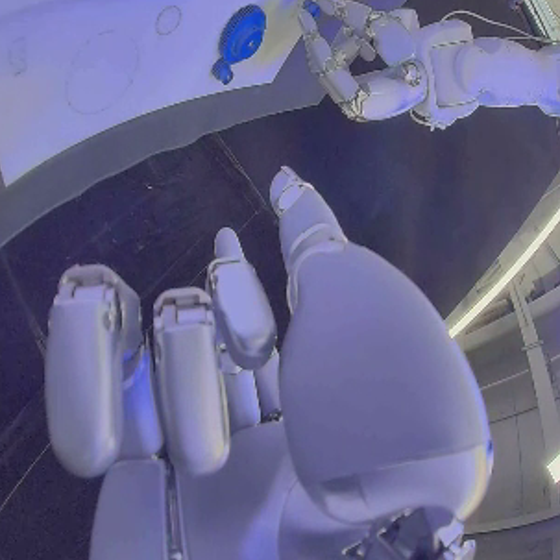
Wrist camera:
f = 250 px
- Work out whether the surface at x=285, y=106 or the surface at x=398, y=191 is the more distant one.
- The surface at x=398, y=191 is the farther one.
- Work out whether the surface at x=291, y=21 or the surface at x=405, y=209 is the more distant one.
- The surface at x=405, y=209 is the farther one.
- What depth would a depth sensor at the camera report for the surface at x=150, y=263?
- 69.8 cm from the camera.
- How far away does the surface at x=93, y=207 sit from the point where this was shot?
- Approximately 62.3 cm.
- What is the depth value of the surface at x=85, y=204?
- The camera is 60.7 cm from the surface at x=85, y=204.
- What is the true 3D distance from the surface at x=291, y=21 to the surface at x=150, y=263?
- Looks like 63.5 cm.
